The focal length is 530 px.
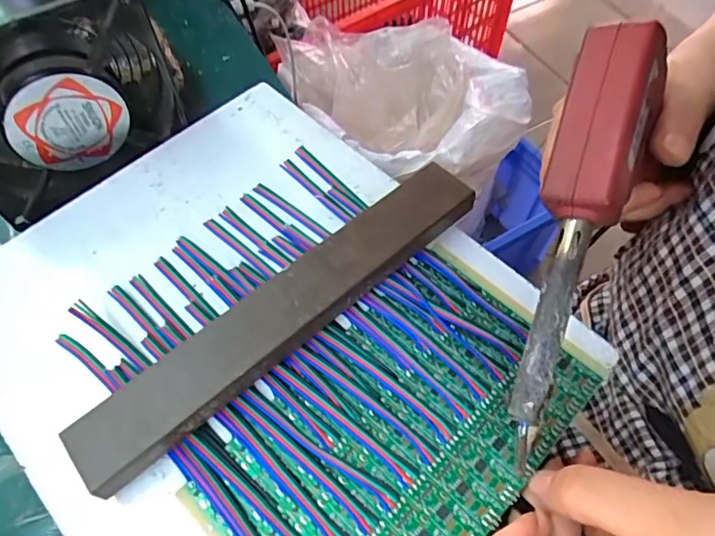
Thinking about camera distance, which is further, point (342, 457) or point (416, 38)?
point (416, 38)

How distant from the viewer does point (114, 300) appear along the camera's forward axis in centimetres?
24.7

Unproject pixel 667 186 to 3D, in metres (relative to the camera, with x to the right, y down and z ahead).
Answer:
(0.151, -0.040, 0.262)

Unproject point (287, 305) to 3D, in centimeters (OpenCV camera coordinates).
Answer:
(-3.1, 1.7, 23.2)

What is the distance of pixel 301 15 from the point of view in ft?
3.172

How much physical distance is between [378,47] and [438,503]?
0.833 m

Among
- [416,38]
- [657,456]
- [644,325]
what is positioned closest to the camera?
[644,325]

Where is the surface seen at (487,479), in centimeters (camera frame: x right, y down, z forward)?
(5.2, 8.5, 21.4)

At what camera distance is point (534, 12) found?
1693 millimetres

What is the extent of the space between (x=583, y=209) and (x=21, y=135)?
270 mm

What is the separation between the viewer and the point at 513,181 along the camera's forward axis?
110.8 centimetres

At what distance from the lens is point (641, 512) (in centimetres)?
17.4

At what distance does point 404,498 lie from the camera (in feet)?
0.688

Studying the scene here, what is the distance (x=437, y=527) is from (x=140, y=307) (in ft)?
0.533

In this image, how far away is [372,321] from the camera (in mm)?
247

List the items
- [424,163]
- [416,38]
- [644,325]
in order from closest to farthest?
1. [644,325]
2. [424,163]
3. [416,38]

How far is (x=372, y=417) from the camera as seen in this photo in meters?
0.226

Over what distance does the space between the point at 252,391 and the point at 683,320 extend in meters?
0.196

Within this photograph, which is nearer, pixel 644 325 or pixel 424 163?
pixel 644 325

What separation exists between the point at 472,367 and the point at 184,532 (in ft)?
0.447

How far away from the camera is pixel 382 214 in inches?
10.11

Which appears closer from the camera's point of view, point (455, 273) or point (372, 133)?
point (455, 273)

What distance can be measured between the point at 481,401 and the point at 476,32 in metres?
1.194
